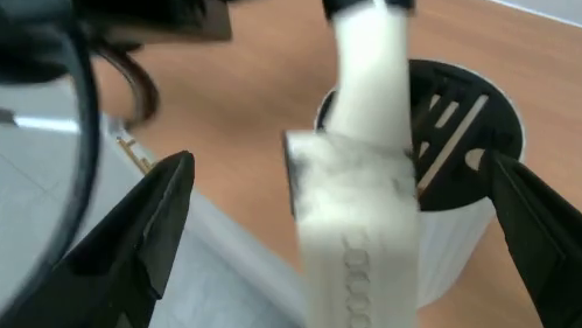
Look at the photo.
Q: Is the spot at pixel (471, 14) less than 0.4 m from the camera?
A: No.
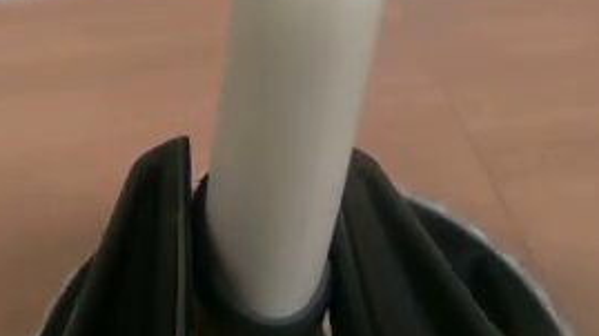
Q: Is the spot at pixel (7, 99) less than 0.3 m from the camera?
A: No.
